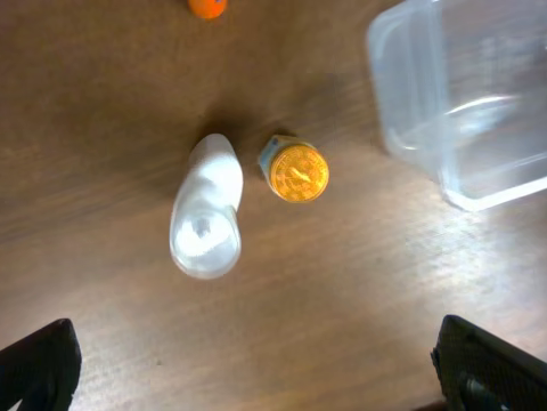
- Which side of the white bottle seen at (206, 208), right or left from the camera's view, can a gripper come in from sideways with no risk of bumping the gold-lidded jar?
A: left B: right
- A
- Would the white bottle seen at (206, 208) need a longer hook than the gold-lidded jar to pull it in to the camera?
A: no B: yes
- A
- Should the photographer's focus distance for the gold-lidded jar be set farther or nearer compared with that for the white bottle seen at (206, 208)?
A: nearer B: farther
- B
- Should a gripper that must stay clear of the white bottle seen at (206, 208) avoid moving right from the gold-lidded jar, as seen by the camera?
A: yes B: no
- B
